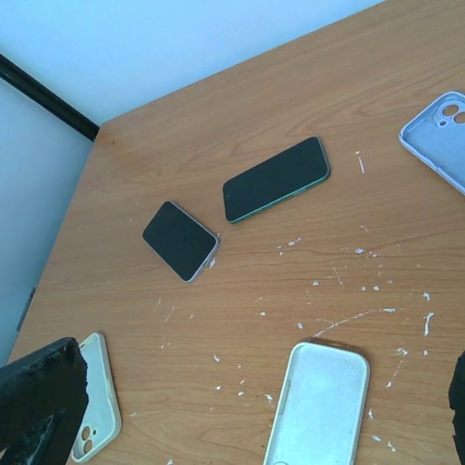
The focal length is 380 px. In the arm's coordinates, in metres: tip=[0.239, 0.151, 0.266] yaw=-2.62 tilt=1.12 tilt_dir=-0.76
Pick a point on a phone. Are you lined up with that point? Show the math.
Phone: pixel (298, 169)
Going straight down, the gripper lands at: (448, 427)
Error right in the image: about -0.103 m
Error up in the image: about 0.288 m
Image right, in the arm's axes = (cos(yaw), sin(yaw)) = (cos(-2.62), sin(-2.62)) = (-0.867, -0.498)
Image up, in the arm's axes = (-sin(yaw), cos(yaw)) = (0.498, -0.867)
Move = error right * image right + error up * image up = -0.103 * (-0.867, -0.498) + 0.288 * (0.498, -0.867) = (0.233, -0.198) m
Target = tip + move = (0.239, 0.151) + (0.233, -0.198) = (0.472, -0.047) m
Length of the move = sqrt(0.233^2 + (-0.198)^2) = 0.306 m
Lined up (within 0.02 m)? 0.306 >= 0.02, so no
